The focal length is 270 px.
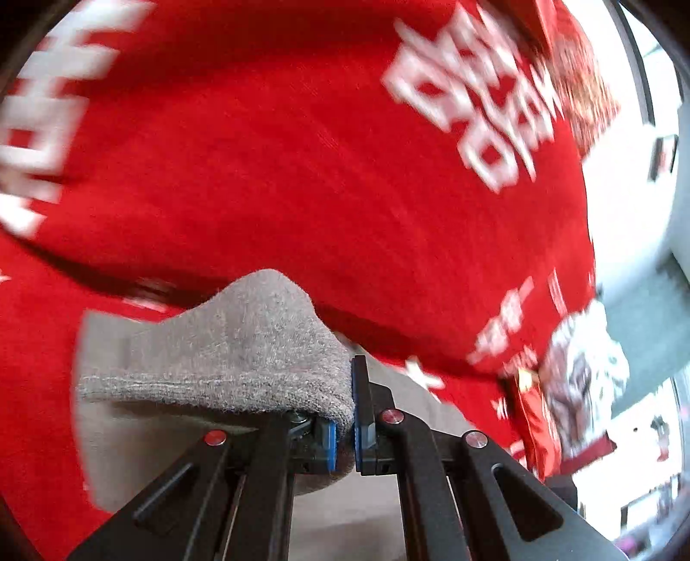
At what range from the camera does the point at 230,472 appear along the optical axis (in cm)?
5.7

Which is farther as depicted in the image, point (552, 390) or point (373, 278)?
point (552, 390)

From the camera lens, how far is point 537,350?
729 millimetres

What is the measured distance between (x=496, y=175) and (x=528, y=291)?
0.343 meters

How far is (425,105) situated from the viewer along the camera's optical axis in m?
0.181

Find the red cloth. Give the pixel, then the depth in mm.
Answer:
(302, 151), 183 mm

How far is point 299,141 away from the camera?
7.01 inches

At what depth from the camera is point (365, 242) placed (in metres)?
0.249

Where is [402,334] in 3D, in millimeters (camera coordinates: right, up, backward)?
(83, -62, -372)

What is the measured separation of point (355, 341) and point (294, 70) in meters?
0.327

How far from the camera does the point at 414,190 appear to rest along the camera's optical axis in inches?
9.13

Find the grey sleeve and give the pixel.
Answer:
[242, 345]

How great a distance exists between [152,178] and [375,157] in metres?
0.188

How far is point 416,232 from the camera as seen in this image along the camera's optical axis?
26.4cm

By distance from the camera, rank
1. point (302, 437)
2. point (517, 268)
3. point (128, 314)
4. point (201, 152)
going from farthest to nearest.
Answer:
1. point (517, 268)
2. point (128, 314)
3. point (201, 152)
4. point (302, 437)

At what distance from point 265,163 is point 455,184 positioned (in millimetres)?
187

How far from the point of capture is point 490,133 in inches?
8.32

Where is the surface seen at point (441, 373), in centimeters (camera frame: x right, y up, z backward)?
(22.0, -18.7, -55.5)

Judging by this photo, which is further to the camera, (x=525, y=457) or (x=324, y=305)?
(x=525, y=457)
